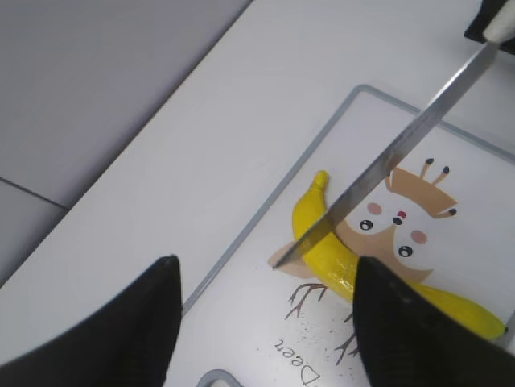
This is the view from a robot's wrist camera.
Which way must you shift to be aligned with the banana at pixel (330, 260): left or right?
A. left
B. right
-> B. right
The banana at pixel (330, 260): how far in front of the fingers, along the direction the hand points?
A. 9.1 cm
B. 17.8 cm
C. 4.6 cm
-> B. 17.8 cm
